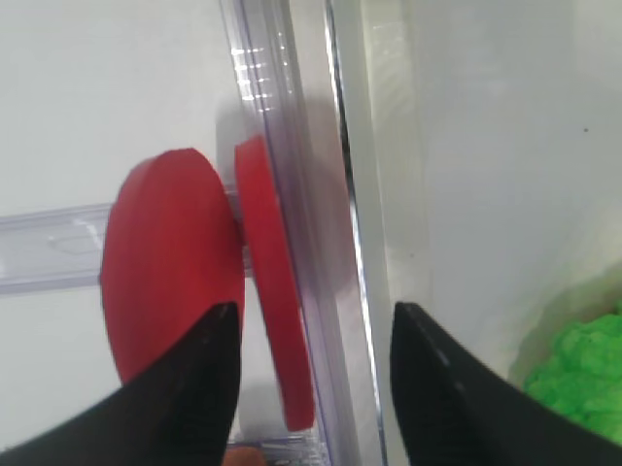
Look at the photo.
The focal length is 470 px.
camera depth of the spot at (430, 441) ... 0.088 meters
range to the spot at (108, 428) ... 0.066 meters
the spot at (126, 276) vs the spot at (291, 18) closest ... the spot at (126, 276)
the spot at (532, 51) distance from lens ... 0.154 meters
